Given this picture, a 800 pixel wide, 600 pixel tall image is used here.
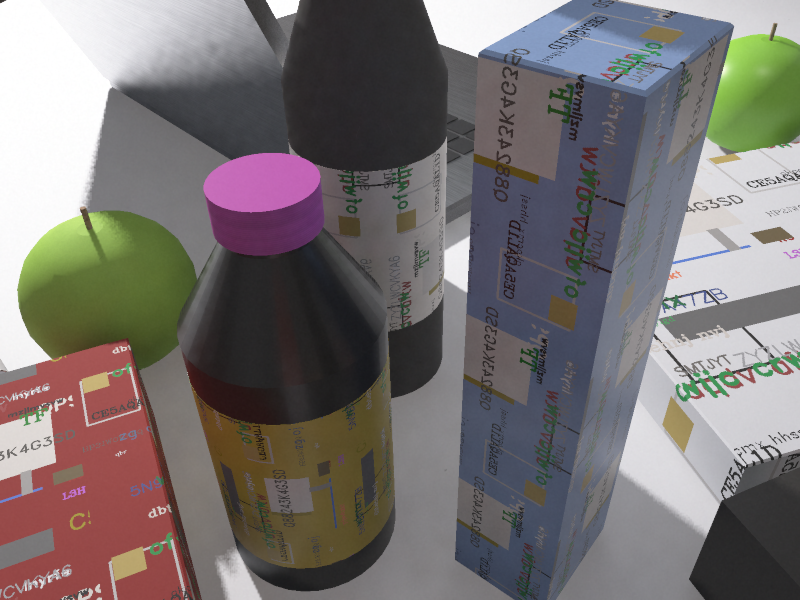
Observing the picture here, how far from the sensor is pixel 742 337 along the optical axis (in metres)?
0.32

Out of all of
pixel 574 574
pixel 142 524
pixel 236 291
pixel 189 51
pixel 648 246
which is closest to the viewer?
pixel 648 246

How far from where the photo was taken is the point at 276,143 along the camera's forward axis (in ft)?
1.31

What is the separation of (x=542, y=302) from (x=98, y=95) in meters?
0.52

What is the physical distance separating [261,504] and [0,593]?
0.08m

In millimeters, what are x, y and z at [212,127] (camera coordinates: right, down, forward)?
(-119, -109, 474)

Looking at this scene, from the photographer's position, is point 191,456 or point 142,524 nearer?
point 142,524

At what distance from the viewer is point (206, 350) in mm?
203

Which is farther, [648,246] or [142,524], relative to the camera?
[142,524]

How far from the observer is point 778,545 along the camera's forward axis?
222mm

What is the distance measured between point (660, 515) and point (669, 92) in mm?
192

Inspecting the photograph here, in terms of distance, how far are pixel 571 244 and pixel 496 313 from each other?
0.03 meters

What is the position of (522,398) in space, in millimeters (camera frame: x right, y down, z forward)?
(33, 26, 200)

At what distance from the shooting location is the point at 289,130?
0.887ft

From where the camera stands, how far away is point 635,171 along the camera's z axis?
146mm

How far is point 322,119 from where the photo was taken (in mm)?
251

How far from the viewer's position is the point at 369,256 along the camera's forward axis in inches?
11.16

